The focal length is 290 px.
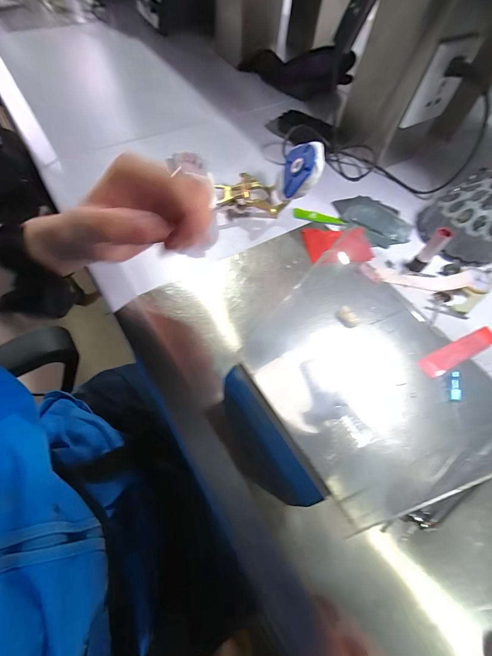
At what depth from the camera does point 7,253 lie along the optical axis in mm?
265

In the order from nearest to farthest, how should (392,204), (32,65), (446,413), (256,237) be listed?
(446,413) < (256,237) < (392,204) < (32,65)

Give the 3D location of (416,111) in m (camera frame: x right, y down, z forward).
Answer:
(0.231, -0.295, 0.413)

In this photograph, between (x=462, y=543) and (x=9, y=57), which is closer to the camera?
(x=462, y=543)

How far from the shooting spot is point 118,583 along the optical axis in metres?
0.299

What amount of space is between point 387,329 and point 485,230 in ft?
0.556

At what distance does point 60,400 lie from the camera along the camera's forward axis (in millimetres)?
424

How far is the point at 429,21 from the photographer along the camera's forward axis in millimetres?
401

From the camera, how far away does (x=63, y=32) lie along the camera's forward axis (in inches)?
24.48

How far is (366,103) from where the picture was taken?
17.78 inches

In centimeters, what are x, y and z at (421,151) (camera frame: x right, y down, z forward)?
(32.8, -33.2, 56.9)

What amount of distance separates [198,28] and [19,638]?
961mm

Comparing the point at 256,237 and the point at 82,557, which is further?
the point at 256,237

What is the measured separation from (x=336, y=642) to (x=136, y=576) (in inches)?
8.41

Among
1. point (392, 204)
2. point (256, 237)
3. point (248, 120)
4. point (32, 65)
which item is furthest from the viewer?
point (32, 65)

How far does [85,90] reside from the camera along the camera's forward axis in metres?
0.724

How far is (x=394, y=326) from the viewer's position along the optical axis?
1.076 feet

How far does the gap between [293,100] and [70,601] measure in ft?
2.474

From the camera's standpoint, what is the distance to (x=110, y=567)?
0.301 meters

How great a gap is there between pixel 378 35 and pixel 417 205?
0.213 meters

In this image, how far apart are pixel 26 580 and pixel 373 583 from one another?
25.6 cm

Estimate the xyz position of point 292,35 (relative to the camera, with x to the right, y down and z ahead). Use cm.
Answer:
(12.2, -77.7, 80.0)

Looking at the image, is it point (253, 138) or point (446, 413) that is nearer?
point (446, 413)
